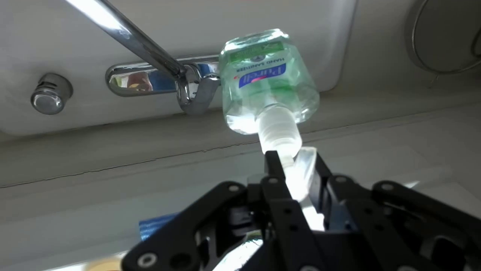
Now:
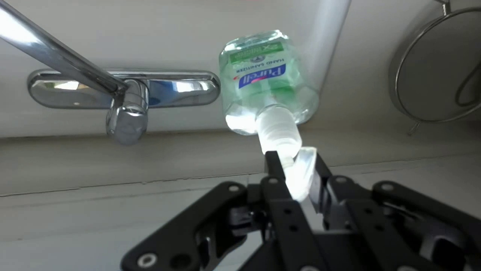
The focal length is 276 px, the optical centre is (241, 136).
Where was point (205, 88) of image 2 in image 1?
hidden
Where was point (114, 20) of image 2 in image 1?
[170, 16]
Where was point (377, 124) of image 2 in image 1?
[398, 82]
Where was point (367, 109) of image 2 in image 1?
[388, 69]
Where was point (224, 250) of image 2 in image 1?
on the gripper
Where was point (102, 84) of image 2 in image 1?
[170, 69]
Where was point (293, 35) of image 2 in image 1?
[316, 9]
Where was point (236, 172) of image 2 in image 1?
hidden
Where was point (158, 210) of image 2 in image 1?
[221, 170]
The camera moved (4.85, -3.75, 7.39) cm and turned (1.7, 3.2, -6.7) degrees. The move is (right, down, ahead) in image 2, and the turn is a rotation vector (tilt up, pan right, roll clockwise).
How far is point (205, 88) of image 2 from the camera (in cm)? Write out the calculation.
Same point in image 1: hidden, so can't triangulate
Depth: about 42.3 cm
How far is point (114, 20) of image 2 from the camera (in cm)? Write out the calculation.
Same point in image 1: (170, 16)
Lens distortion: small
Corrected for the turn = (170, 16) rotated by (-1.7, -3.2, 6.7) degrees = (169, 16)
Parallax in x = 169 - 114 = 55 px
Pixels from centre = 169 - 241 = -72 px
Depth = (focal length * move right - pixels from centre * move ahead) / parallax = (276 * 4.85 - (-72) * 7.39) / 55 = (1338.6 - (-532.08)) / 55 = 1870.68 / 55 = 34.0 cm
